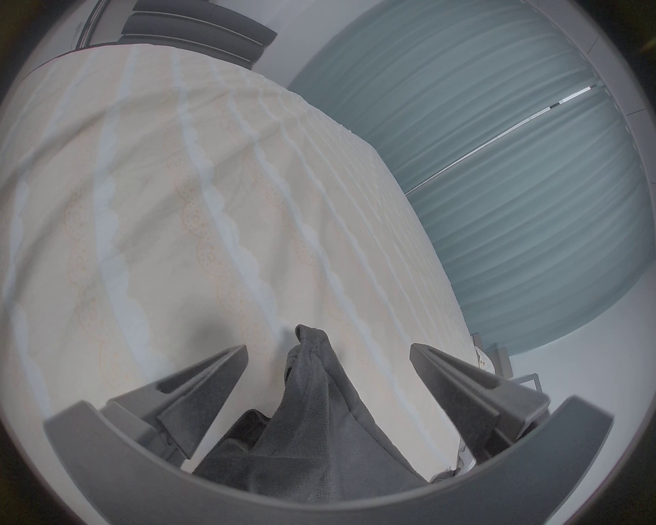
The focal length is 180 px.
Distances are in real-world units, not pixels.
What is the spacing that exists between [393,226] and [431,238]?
38.60 inches

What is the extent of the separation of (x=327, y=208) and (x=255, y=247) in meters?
0.127

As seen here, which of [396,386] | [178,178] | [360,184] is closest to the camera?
[178,178]

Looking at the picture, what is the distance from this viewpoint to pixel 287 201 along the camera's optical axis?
17.3 cm

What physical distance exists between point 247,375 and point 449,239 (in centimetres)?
141.0

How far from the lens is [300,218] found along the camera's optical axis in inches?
7.00

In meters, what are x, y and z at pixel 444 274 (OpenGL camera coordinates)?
(0.623, -0.065, -0.835)

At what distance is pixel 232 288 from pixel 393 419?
21.5 centimetres

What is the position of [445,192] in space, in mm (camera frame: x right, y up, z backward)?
(818, 479, -1041)

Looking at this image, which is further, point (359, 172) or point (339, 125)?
point (339, 125)

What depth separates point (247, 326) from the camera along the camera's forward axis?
0.329 feet

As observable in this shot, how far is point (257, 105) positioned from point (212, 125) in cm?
13.5

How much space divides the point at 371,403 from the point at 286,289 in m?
0.139

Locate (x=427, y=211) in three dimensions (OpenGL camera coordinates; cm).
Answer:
(72.6, 36.8, -114.8)

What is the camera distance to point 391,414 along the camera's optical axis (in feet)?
0.499

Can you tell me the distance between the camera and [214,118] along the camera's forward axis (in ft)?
0.456

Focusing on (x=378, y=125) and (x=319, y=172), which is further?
(x=378, y=125)

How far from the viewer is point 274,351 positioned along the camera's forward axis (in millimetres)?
105

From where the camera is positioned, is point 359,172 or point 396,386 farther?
point 359,172

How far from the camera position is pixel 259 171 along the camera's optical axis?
6.35 inches

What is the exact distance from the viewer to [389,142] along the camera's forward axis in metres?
1.122

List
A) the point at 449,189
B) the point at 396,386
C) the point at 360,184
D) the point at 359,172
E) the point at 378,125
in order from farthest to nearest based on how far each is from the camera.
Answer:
the point at 378,125
the point at 449,189
the point at 359,172
the point at 360,184
the point at 396,386

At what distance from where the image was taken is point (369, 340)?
177 mm
